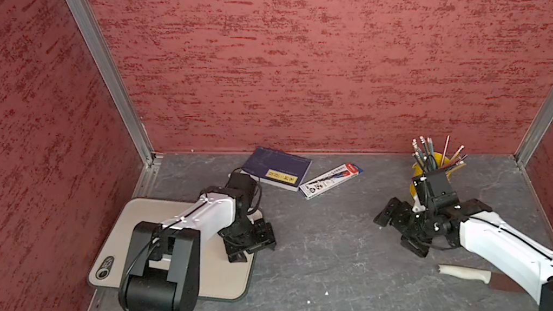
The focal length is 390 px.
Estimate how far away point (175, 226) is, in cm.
56.8
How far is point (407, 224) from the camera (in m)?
0.814
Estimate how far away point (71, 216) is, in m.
0.892
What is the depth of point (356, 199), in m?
1.132
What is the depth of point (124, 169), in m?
1.141
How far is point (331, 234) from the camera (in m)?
1.052
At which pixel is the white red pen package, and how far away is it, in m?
(340, 174), 1.162 m
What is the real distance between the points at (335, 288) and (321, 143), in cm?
48.7
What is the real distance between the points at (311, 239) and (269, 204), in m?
0.170
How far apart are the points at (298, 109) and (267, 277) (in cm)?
48.5
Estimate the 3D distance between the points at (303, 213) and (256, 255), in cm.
18.0
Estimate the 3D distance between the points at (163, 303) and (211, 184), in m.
0.663
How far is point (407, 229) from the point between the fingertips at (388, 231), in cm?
11.0
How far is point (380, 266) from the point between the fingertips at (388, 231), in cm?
11.6
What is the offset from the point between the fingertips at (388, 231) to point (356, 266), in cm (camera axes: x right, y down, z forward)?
-7.0, 9.6, 6.9
